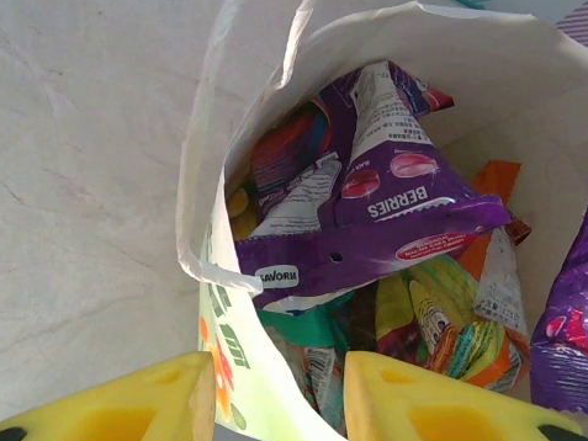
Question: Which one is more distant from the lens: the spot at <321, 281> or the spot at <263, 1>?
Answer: the spot at <263, 1>

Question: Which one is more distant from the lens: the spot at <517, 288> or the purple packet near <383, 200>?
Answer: the spot at <517, 288>

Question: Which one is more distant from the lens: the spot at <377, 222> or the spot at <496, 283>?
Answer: the spot at <496, 283>

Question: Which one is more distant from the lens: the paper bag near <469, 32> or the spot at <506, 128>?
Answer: the spot at <506, 128>

